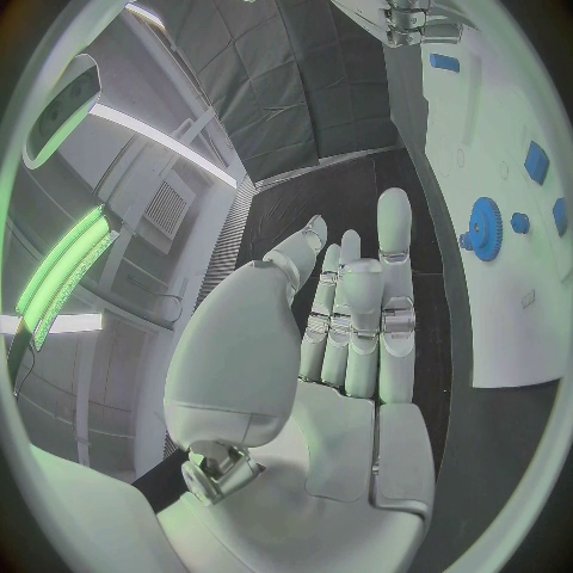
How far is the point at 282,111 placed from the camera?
0.891 meters

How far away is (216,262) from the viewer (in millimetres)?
1514

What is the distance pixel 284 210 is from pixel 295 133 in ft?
1.673

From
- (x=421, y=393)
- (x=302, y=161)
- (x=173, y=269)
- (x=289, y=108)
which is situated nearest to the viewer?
(x=421, y=393)

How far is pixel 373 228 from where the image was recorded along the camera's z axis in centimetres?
85.0

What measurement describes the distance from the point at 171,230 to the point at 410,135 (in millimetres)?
2134

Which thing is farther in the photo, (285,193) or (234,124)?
(285,193)

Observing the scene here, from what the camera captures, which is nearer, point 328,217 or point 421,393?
point 421,393

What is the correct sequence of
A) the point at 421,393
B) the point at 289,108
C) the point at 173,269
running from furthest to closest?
the point at 173,269 > the point at 289,108 > the point at 421,393

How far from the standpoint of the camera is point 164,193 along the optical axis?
1.364 meters

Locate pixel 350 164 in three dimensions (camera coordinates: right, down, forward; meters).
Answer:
(0.498, -0.804, 1.111)

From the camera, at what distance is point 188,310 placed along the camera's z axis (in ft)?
5.103

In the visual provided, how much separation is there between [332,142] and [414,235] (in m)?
0.872

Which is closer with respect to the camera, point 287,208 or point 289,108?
point 289,108

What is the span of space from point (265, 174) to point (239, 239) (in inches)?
21.51

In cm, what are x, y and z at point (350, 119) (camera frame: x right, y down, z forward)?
(46.2, -100.9, 91.3)

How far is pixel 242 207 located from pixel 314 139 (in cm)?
92.6

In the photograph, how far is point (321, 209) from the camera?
1.069m

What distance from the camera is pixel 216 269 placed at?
1475mm

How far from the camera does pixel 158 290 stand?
1.538 metres

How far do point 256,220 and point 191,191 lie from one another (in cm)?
110.7

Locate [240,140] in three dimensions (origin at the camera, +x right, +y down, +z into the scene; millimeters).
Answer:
(-392, -966, 1079)

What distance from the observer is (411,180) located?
84.0 centimetres
